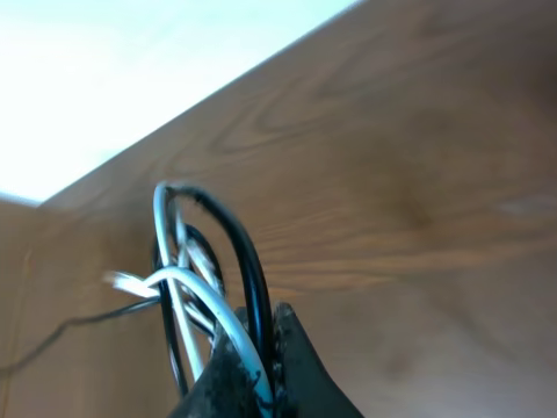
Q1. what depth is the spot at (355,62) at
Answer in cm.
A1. about 46.1 centimetres

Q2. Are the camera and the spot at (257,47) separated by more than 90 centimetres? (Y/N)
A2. N

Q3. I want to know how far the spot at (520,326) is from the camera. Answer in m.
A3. about 0.305 metres

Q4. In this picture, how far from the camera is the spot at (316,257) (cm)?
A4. about 43.2 centimetres

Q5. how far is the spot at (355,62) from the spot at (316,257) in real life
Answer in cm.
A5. about 24.0 centimetres

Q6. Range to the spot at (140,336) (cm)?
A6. about 59.5 centimetres

